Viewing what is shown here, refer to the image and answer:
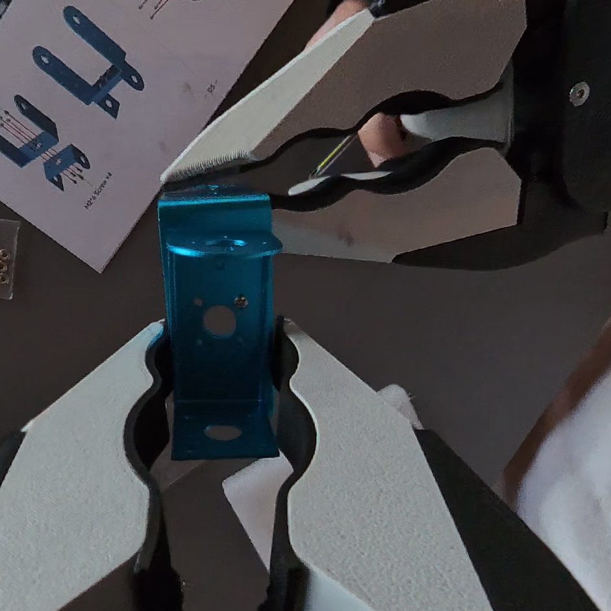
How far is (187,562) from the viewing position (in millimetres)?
285

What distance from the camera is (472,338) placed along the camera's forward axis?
1.057 ft

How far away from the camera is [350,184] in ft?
0.50

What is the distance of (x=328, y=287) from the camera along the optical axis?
0.30m

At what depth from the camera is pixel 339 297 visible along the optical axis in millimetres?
299

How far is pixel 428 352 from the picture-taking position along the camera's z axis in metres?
0.32

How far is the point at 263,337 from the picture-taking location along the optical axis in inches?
4.81
